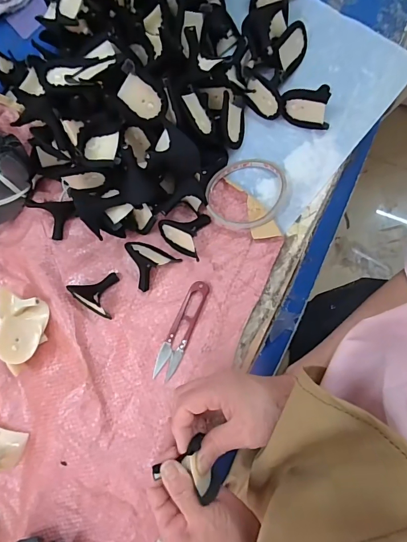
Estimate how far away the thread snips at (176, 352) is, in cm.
41.8
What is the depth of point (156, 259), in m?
0.40
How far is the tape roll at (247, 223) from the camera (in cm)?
41.6
